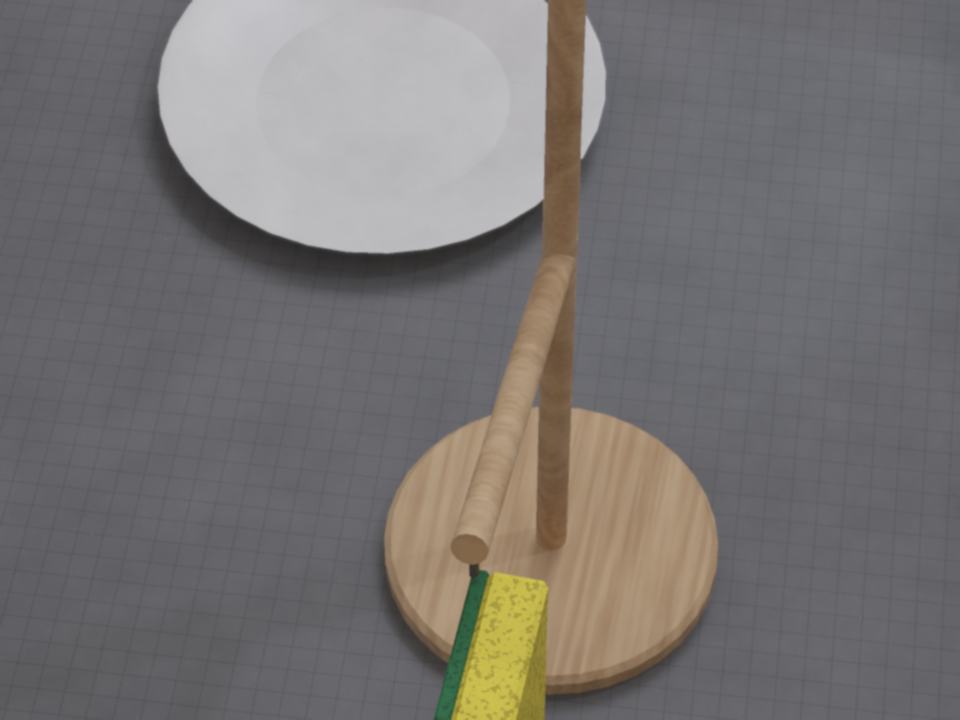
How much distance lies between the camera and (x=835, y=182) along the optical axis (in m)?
1.521

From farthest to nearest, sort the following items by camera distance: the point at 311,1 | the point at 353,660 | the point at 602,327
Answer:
1. the point at 311,1
2. the point at 602,327
3. the point at 353,660

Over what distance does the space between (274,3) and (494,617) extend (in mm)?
585

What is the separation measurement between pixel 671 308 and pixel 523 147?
11.9cm

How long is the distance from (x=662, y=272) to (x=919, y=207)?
13.5cm

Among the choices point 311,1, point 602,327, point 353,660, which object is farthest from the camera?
point 311,1

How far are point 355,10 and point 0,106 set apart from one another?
0.190 m

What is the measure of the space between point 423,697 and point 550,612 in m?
0.068

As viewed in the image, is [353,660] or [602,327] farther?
[602,327]

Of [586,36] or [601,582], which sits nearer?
[601,582]

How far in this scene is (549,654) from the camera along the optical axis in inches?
52.71

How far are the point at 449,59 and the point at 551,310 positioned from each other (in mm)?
417

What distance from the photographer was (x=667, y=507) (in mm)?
1386

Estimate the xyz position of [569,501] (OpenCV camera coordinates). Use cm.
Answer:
(4.1, 6.4, 138.8)

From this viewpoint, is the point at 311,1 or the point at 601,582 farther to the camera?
the point at 311,1

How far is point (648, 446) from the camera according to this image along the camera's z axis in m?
1.406

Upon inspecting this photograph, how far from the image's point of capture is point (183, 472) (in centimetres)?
141.5

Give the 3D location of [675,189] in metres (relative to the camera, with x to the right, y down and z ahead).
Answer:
(0.097, -0.085, 1.518)

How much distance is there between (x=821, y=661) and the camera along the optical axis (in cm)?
135.3

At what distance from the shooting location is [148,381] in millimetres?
1447

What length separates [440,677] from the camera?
1.348m

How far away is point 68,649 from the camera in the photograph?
1.357 m

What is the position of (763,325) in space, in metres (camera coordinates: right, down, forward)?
(0.136, -0.017, 1.466)
